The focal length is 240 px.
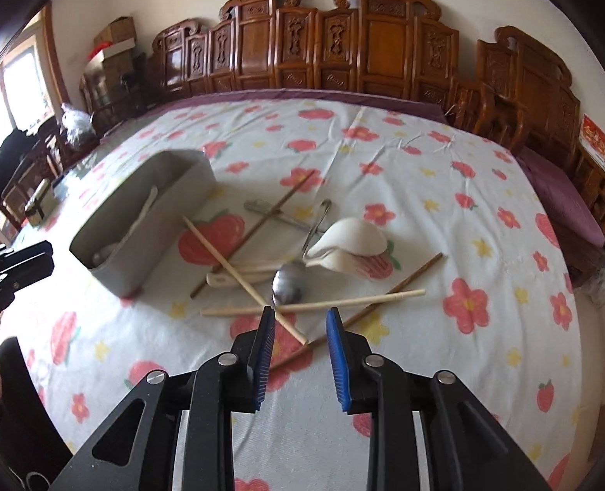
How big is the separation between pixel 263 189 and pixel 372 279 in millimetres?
178

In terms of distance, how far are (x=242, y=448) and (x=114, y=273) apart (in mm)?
191

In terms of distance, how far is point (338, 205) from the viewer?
10.60 inches

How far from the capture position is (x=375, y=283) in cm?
20.2

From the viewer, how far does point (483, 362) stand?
0.142 metres

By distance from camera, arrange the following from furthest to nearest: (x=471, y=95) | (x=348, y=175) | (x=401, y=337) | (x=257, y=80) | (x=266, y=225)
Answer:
(x=257, y=80), (x=471, y=95), (x=348, y=175), (x=266, y=225), (x=401, y=337)

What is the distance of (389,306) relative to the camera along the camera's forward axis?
0.612 ft

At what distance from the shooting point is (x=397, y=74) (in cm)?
84.8

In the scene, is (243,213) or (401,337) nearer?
(401,337)

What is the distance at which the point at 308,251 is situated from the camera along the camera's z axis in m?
0.216

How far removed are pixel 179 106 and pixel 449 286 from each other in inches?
61.77

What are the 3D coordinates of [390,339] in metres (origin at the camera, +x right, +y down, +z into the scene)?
(0.070, 0.073, 0.169)

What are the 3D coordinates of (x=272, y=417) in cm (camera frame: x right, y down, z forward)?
(-2.1, 12.1, 13.6)

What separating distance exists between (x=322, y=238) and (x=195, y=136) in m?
0.422

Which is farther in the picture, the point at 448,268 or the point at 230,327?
the point at 448,268

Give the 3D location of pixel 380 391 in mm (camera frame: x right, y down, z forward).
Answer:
(25, 45, 61)

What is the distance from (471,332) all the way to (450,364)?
0.126ft

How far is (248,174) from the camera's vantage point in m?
0.324

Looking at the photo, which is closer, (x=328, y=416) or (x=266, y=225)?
(x=328, y=416)

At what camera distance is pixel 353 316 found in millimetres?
182

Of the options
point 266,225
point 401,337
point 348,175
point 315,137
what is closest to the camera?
point 401,337

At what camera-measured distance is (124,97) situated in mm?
1138

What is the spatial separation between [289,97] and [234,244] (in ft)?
3.167
